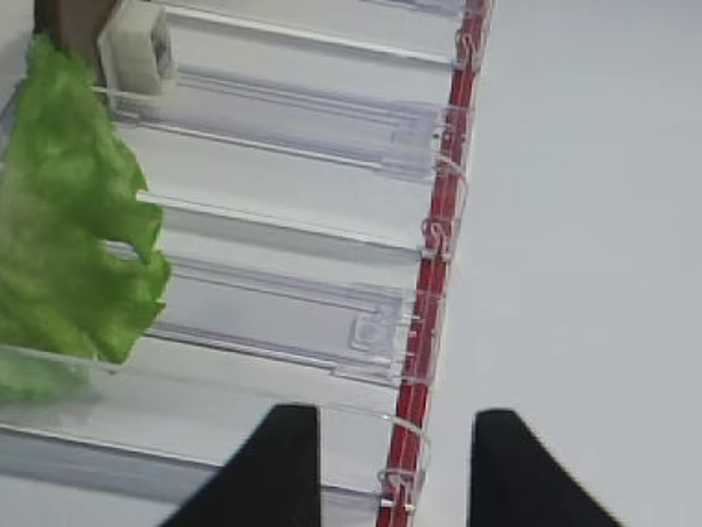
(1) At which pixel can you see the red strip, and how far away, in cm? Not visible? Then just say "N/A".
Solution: column 430, row 316, 38 cm
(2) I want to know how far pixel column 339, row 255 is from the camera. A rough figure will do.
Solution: 40 cm
